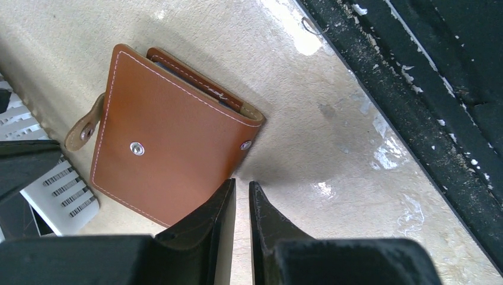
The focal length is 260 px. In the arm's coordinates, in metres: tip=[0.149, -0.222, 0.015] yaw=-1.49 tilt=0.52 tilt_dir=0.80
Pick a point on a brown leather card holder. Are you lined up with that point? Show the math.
Brown leather card holder: at (178, 130)
Where the gripper would land: (247, 178)
Gap right in the picture ≈ -0.031 m
Gap up in the picture ≈ 0.035 m
Picture right, in the arm's axes = (cos(yaw), sin(yaw)) = (cos(-1.49), sin(-1.49)) = (0.081, -0.997)
Picture up, in the arm's axes = (-sin(yaw), cos(yaw)) = (0.997, 0.081)
Move = gap right × picture right + gap up × picture up = -0.031 × (0.081, -0.997) + 0.035 × (0.997, 0.081) = (0.032, 0.034) m
New position = tip + move = (0.149, -0.222) + (0.032, 0.034) = (0.181, -0.188) m
Length of the move = √(0.032² + 0.034²) = 0.047 m
Lined up (within 0.02 m)? 0.047 ≥ 0.02, so no
